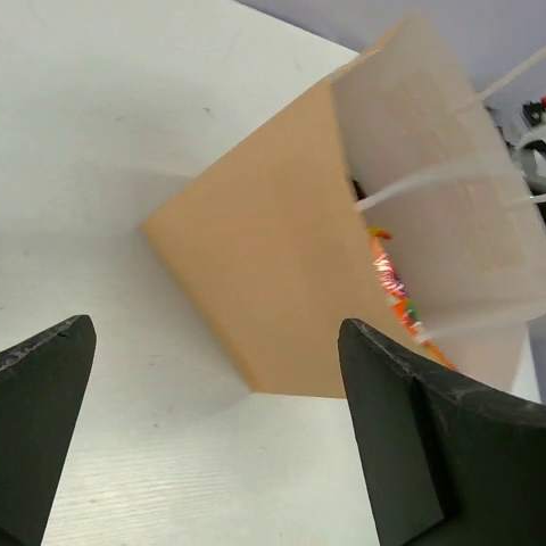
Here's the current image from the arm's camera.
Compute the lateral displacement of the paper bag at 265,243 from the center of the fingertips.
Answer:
2.8 cm to the right
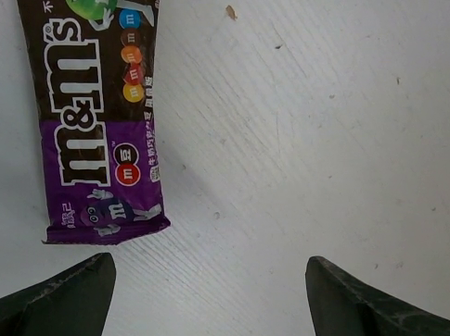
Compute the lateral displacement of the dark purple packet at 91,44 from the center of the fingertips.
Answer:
5.0 cm to the left
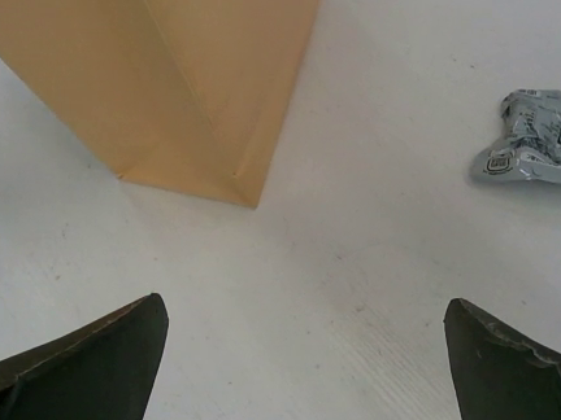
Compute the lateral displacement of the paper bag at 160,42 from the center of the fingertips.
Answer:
6.4 cm to the left
